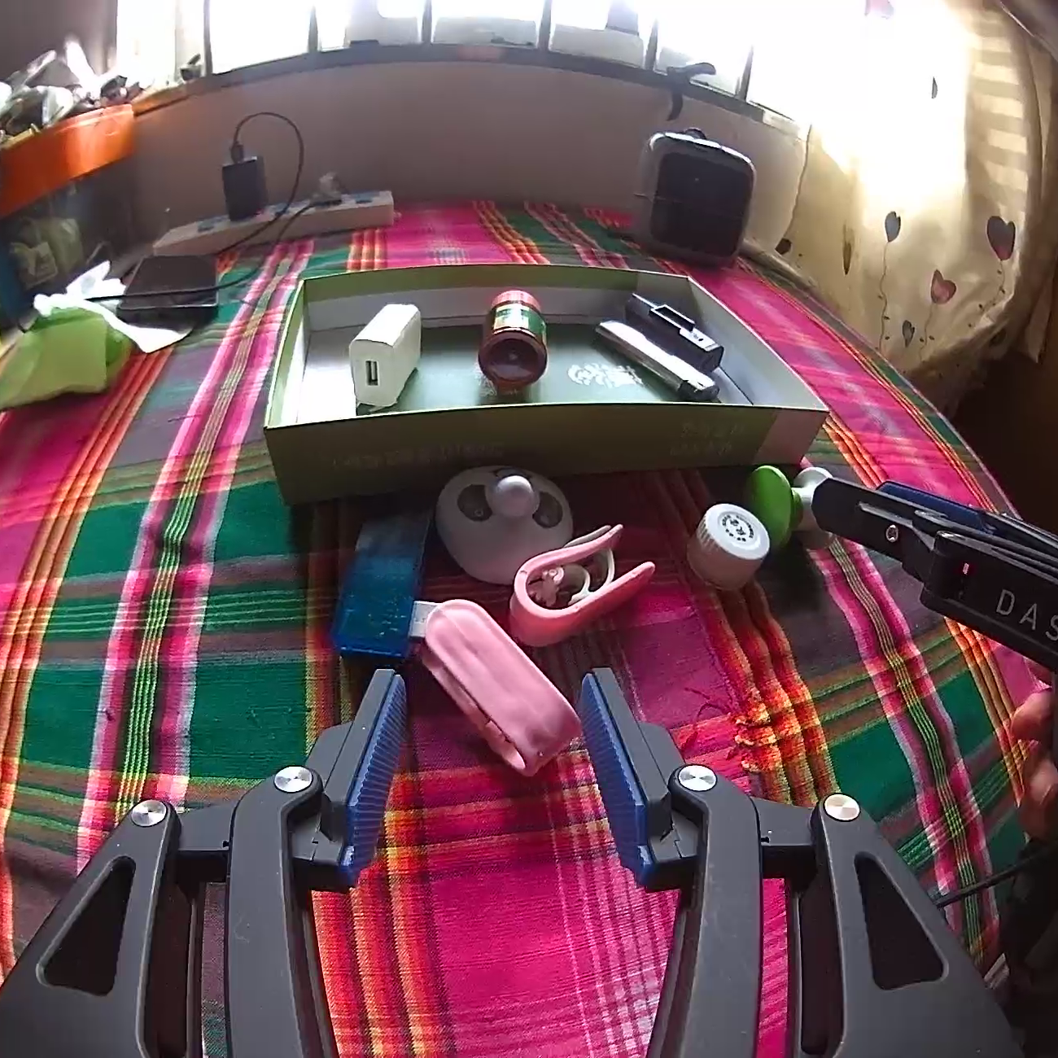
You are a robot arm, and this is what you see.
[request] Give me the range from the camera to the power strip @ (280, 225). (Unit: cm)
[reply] Depth: 37.8 cm.
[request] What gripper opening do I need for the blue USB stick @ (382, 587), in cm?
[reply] It measures about 2.3 cm.
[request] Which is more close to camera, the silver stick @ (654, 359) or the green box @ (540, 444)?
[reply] That would be the green box.
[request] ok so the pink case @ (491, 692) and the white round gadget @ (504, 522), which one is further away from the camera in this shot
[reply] the white round gadget
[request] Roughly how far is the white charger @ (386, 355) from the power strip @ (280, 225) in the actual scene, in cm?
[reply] roughly 34.2 cm
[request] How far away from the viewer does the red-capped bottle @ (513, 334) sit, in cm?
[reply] I'd estimate 20.3 cm.
